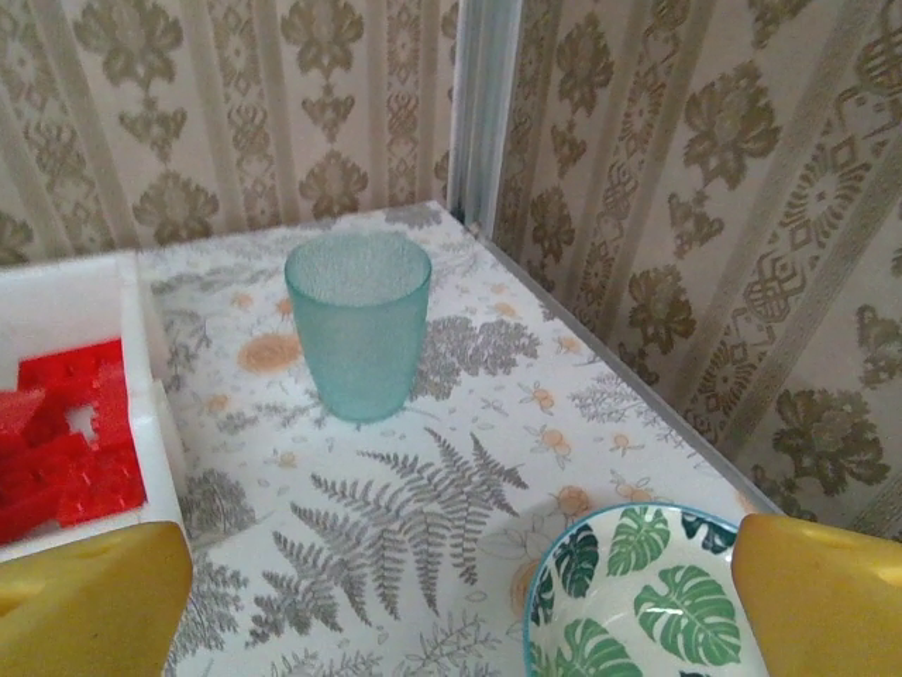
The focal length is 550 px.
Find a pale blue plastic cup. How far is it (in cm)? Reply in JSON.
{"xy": [358, 325], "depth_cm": 27.1}
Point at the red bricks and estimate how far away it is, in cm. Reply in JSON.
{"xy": [64, 430], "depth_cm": 30.2}
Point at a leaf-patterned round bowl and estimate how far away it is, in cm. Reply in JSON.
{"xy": [641, 600], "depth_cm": 24.1}
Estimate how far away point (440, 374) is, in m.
0.37
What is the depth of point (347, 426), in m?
0.33
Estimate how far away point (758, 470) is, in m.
0.37
